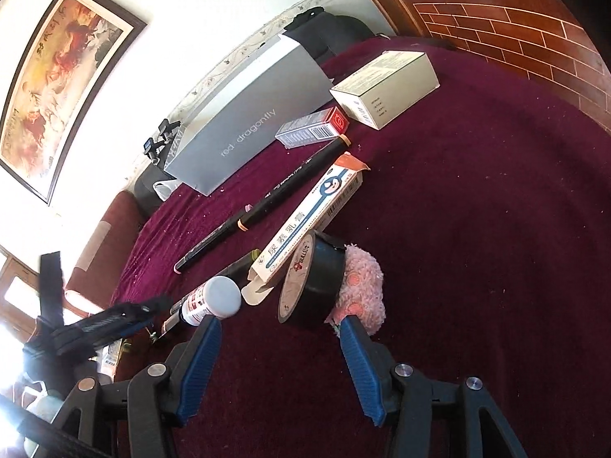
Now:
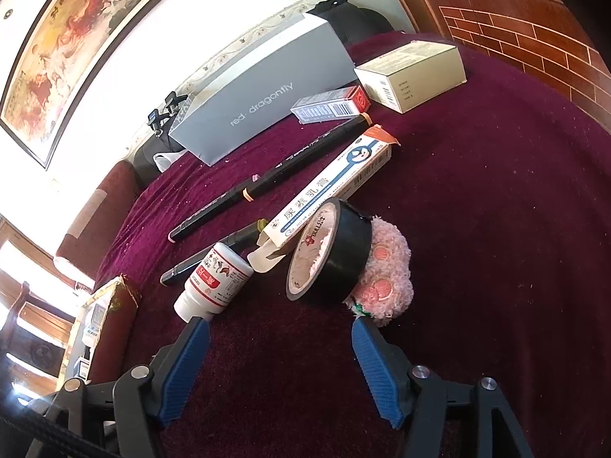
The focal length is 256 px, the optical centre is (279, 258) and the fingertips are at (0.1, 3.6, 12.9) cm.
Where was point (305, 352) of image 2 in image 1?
[300, 368]
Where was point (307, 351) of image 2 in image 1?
[302, 367]
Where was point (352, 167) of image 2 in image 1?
[325, 199]
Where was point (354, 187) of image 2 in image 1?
[328, 218]
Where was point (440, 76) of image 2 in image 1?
[411, 86]
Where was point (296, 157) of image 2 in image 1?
[282, 186]
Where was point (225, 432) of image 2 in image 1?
[237, 443]
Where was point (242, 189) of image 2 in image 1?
[237, 220]
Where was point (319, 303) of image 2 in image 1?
[306, 324]
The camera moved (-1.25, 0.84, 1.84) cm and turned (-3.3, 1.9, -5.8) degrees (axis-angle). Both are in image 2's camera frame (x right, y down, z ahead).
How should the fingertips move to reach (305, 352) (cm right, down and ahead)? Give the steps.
Match in image 1: (300, 368)
Lens distortion: small
Without the rotation = (300, 368) rotated by (3.3, -1.9, 5.8) degrees = (281, 352)
Disparity in x = 281 - 305 = -24 px
Pixels from centre = 281 - 279 = 2 px
Depth = (focal length * move right - pixels from centre * move ahead) / disparity = (256 * (-1.25) - 2 * 1.84) / (-24) = (-320 - 3.68) / (-24) = -323.68 / (-24) = 13.5 cm
Right of the camera ≈ 1.4 cm
Down from the camera ≈ 5.2 cm
From the fingertips = (right, down, depth) - fingertips = (1.4, 5.2, 13.5) - (0.1, 3.6, 12.9) = (1.3, 1.6, 0.6) cm
Is that point where the fingertips would close? maybe
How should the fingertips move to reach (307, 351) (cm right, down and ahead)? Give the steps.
Match in image 1: (302, 367)
Lens distortion: small
Without the rotation = (302, 367) rotated by (3.3, -1.9, 5.8) degrees = (283, 351)
Disparity in x = 283 - 307 = -24 px
Pixels from centre = 283 - 279 = 4 px
Depth = (focal length * move right - pixels from centre * move ahead) / disparity = (256 * (-1.25) - 4 * 1.84) / (-24) = (-320 - 7.36) / (-24) = -327.36 / (-24) = 13.6 cm
Right of the camera ≈ 1.6 cm
Down from the camera ≈ 5.2 cm
From the fingertips = (right, down, depth) - fingertips = (1.6, 5.2, 13.6) - (0.1, 3.6, 12.9) = (1.5, 1.6, 0.7) cm
Is that point where the fingertips would close? maybe
